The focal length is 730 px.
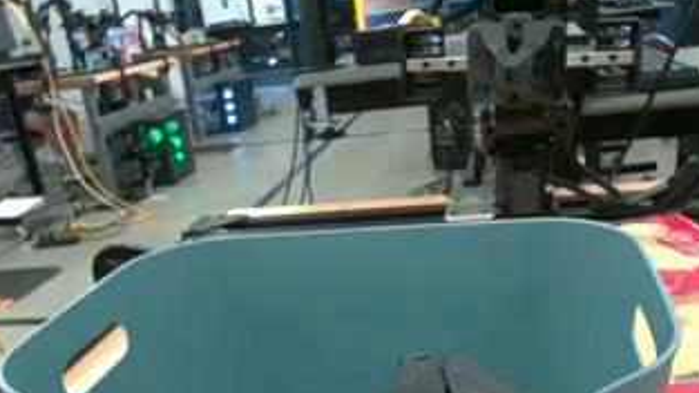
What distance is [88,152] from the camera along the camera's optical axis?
16.160 ft

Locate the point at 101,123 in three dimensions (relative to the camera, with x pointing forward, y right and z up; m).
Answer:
(4.820, -1.600, 0.458)

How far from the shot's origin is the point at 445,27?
616 millimetres

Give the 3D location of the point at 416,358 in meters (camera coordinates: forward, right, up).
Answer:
(0.435, 0.041, -0.099)

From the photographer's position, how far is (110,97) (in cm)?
513.6

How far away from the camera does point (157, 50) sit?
524.4cm

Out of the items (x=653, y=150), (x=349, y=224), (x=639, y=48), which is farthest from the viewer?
(x=653, y=150)

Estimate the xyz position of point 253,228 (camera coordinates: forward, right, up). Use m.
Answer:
(0.827, -0.108, -0.038)

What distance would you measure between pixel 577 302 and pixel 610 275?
3.5 cm

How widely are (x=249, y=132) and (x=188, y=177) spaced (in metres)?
0.850

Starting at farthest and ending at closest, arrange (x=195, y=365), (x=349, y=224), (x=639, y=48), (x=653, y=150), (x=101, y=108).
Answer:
(x=101, y=108) > (x=653, y=150) > (x=349, y=224) > (x=639, y=48) > (x=195, y=365)

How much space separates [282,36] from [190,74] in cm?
72.4

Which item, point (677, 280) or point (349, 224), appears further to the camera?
point (349, 224)

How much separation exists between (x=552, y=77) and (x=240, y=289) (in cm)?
27.5

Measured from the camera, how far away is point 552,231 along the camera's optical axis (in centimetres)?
39.7

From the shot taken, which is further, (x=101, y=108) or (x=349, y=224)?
(x=101, y=108)

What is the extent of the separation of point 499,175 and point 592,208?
0.100 m

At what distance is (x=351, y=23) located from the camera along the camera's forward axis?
1.411 metres

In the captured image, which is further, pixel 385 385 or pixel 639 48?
pixel 639 48

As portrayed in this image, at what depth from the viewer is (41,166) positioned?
16.073 feet

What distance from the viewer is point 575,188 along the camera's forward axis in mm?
756

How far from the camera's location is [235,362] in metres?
0.441

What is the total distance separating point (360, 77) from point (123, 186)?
410.8cm
